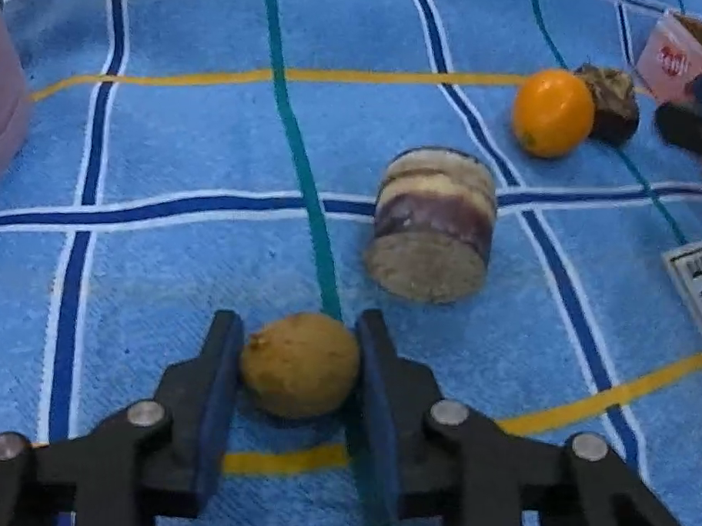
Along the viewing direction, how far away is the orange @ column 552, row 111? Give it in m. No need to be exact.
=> 0.17 meters
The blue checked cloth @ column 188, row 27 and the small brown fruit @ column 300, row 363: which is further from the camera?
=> The blue checked cloth
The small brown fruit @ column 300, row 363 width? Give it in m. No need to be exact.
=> 0.03 meters
